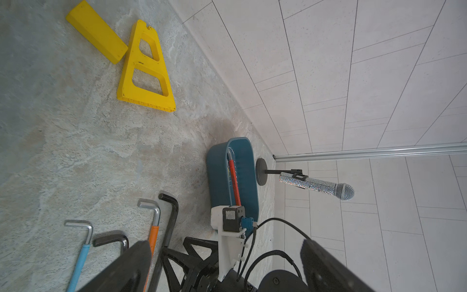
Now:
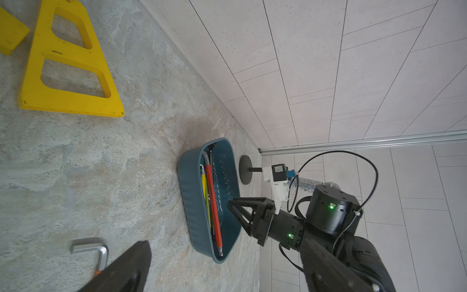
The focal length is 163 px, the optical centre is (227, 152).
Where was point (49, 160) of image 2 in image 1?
[129, 137]
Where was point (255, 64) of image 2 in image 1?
[274, 75]
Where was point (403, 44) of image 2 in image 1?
[408, 58]
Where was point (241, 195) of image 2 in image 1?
[258, 194]
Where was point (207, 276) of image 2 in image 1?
hidden
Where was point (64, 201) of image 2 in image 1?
[136, 168]
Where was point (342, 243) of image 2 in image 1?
moved
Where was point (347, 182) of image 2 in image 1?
[361, 190]
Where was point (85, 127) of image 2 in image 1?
[150, 116]
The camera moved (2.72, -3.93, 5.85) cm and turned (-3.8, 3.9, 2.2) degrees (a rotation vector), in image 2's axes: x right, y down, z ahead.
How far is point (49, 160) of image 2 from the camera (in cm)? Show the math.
In image 1: (129, 137)
Lens distortion: small
Corrected for the turn = (129, 137) rotated by (3.8, -3.9, -2.2) degrees = (112, 129)
Shift in x = 112 - 49 = 63 px
Pixels from centre = 112 - 227 = -115 px
Depth = (focal length × move right - pixels from centre × move ahead) / shift = (163 × 2.72 - (-115) × 5.85) / 63 = (443.36 - (-672.75)) / 63 = 1116.11 / 63 = 17.7 cm
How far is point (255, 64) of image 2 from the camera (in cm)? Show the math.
In image 1: (274, 75)
Lens distortion: small, but non-square pixels can throw off triangulation
Depth by eye ≈ 41.0 cm
